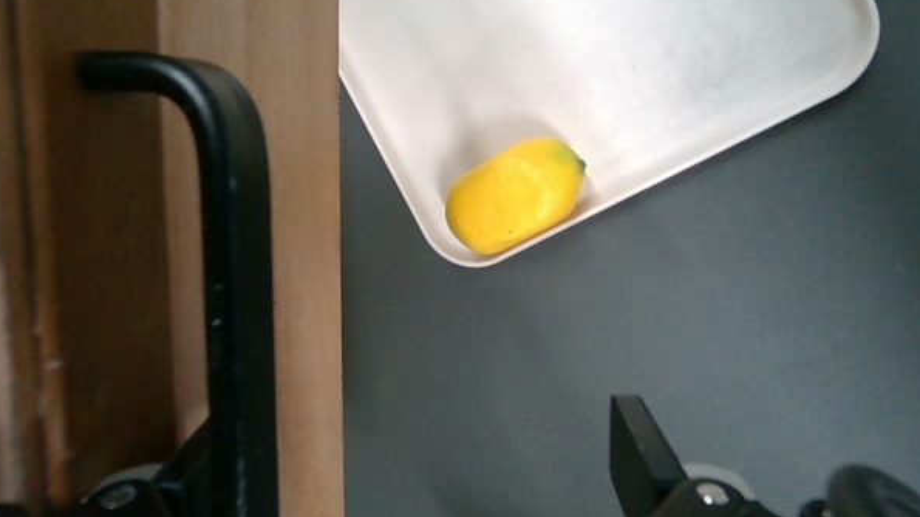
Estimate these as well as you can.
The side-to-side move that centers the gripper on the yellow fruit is 3.4 cm to the right.
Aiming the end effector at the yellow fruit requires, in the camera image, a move up.
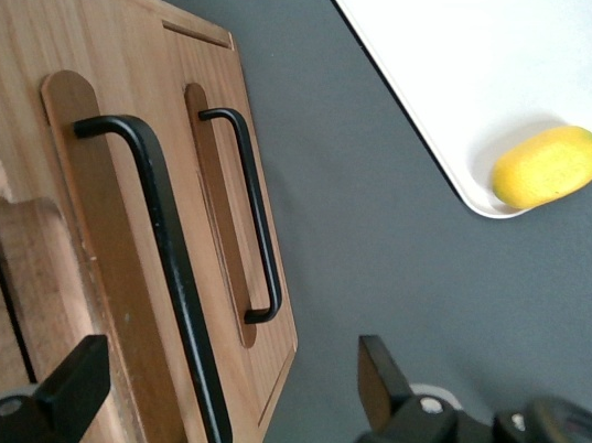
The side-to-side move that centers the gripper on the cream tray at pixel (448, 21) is 17.3 cm to the right.
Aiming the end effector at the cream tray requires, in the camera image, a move up.
